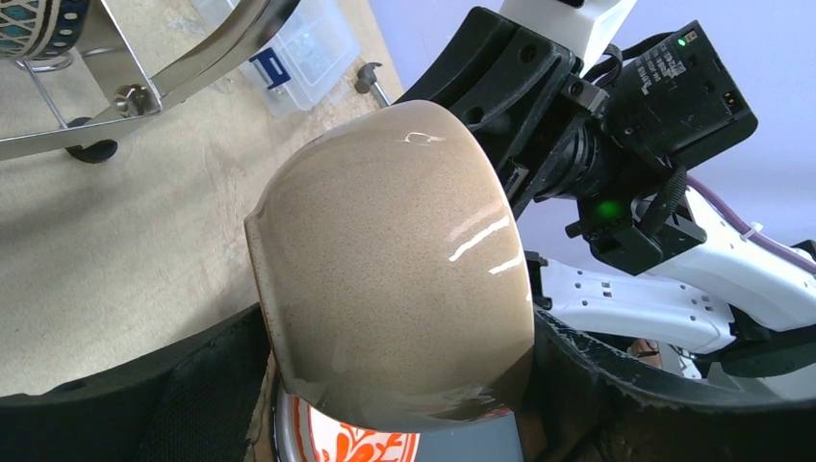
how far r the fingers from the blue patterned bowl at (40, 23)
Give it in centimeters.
Around 13.9cm
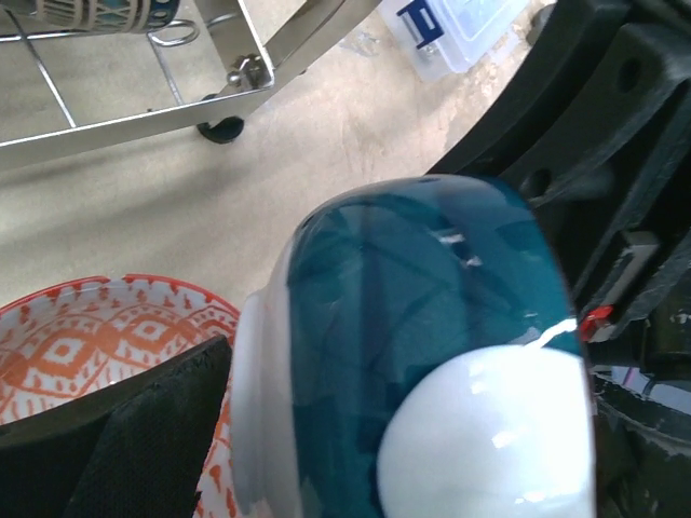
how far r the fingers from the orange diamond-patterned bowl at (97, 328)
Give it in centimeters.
Around 10.9cm
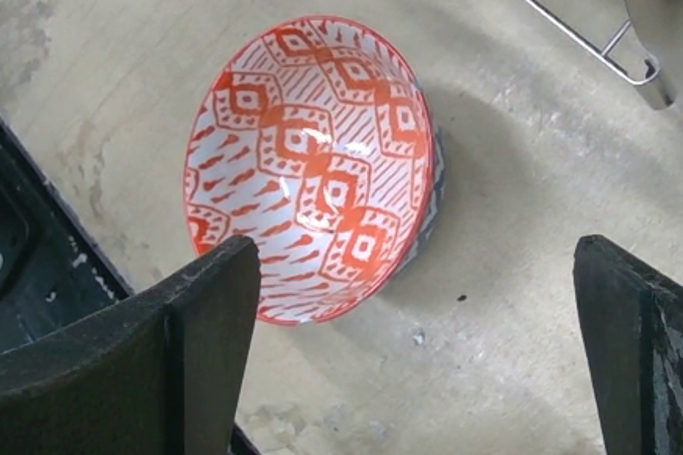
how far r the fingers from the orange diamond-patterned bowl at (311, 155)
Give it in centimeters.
Around 16.6cm
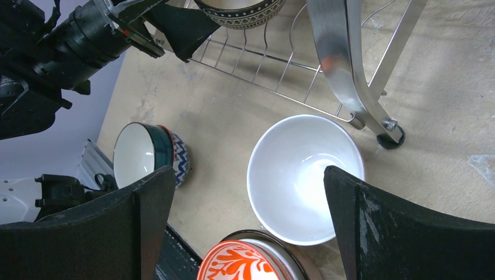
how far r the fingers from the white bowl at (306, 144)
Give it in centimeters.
Around 12.6cm
